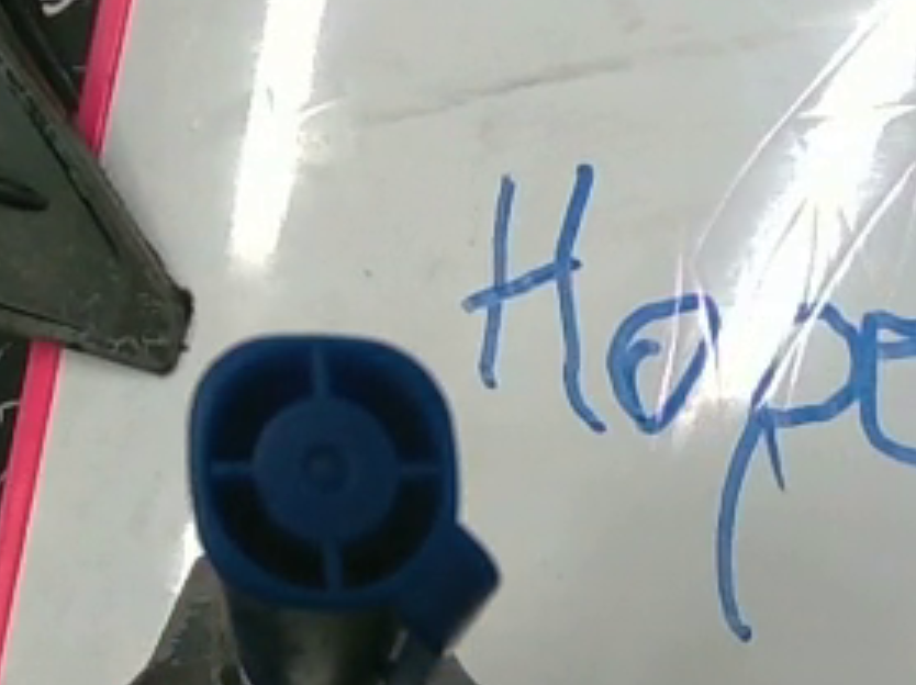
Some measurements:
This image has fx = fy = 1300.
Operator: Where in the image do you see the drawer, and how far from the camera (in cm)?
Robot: drawer not found
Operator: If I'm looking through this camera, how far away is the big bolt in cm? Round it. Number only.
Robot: not in the image
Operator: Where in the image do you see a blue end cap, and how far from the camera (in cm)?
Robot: [324, 489], 6 cm
